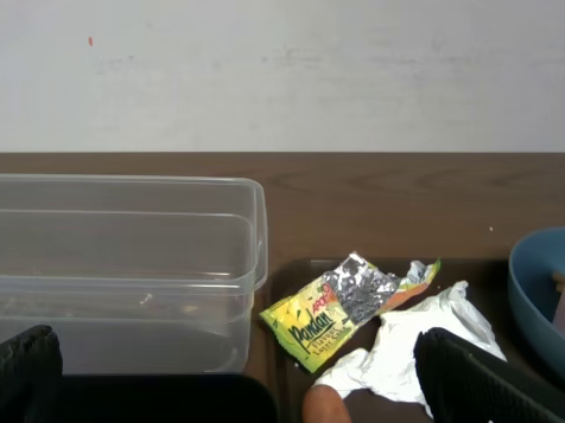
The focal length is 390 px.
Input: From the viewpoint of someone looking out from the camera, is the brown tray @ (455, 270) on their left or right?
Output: right
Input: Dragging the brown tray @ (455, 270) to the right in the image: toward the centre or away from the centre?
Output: away from the centre
